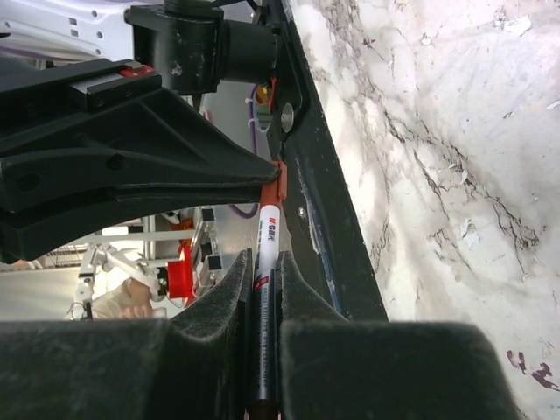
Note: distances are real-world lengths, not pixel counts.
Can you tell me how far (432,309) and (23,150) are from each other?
0.213 metres

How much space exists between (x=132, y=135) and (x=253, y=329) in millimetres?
120

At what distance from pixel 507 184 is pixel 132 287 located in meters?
1.067

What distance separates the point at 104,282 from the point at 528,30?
1.286 m

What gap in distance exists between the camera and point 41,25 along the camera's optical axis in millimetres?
341

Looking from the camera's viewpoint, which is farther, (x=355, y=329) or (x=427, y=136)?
(x=427, y=136)

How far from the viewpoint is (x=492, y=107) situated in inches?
6.28

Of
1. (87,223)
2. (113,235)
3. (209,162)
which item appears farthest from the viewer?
(113,235)

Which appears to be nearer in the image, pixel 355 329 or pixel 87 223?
pixel 355 329

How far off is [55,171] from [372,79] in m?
0.204

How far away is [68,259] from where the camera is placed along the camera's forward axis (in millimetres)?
2181

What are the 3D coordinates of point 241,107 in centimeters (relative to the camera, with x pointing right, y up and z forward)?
(-6.5, 16.4, 53.3)

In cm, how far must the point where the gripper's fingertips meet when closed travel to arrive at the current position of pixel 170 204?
6.1

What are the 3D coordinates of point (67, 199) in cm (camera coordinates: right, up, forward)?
(-9.3, 0.5, 14.6)

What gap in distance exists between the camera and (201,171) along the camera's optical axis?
6.58 inches

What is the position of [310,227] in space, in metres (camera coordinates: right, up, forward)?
(0.026, -0.014, 0.333)

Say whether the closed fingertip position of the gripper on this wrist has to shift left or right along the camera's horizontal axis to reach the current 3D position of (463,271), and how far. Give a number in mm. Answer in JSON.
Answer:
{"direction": "right", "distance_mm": 101}

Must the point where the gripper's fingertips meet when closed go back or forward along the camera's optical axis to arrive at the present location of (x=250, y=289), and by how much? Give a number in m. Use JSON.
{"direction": "back", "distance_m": 0.044}

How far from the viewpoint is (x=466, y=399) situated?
29mm

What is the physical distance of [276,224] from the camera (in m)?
0.162

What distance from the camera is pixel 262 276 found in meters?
0.128

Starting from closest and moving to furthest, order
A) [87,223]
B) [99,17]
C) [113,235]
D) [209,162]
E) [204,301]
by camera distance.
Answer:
[204,301]
[87,223]
[209,162]
[99,17]
[113,235]

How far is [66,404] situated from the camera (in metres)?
0.029

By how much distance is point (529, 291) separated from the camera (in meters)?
0.148

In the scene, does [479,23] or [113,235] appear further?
[113,235]

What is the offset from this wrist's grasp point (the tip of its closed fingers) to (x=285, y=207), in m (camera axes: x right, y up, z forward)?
(0.009, 0.025, 0.241)

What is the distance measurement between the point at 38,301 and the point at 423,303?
256.2 cm
